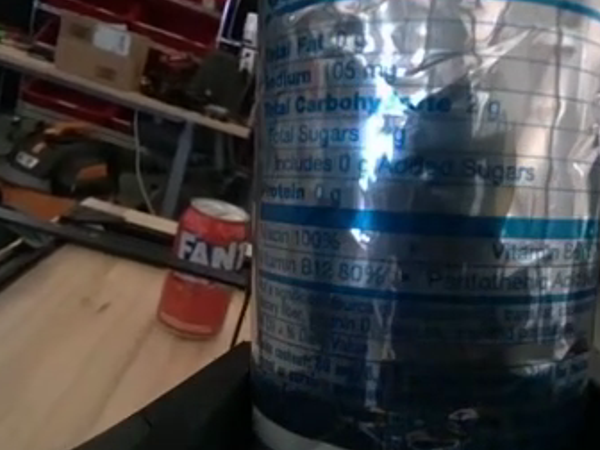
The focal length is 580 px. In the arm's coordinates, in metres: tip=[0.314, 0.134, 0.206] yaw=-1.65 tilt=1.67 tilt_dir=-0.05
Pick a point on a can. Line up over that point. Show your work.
Can: pixel (431, 249)
Where the gripper would land: below the picture
Error right in the picture ≈ -0.010 m
Error up in the picture ≈ -0.033 m (measured in the arm's xy plane; from this camera angle, the point appears above the landing spot)
Picture right, in the arm's axes = (cos(yaw), sin(yaw)) = (cos(-1.65), sin(-1.65)) = (-0.079, -0.997)
Picture up, in the arm's axes = (-sin(yaw), cos(yaw)) = (0.997, -0.079)
Move = error right × picture right + error up × picture up = -0.010 × (-0.079, -0.997) + (-0.033) × (0.997, -0.079) = (-0.032, 0.013) m
Target = tip + move = (0.314, 0.134) + (-0.032, 0.013) = (0.282, 0.147) m
Distance to move = √((-0.032)² + 0.013²) = 0.035 m
Lined up already (within 0.02 m)? 0.035 ≥ 0.02, so no
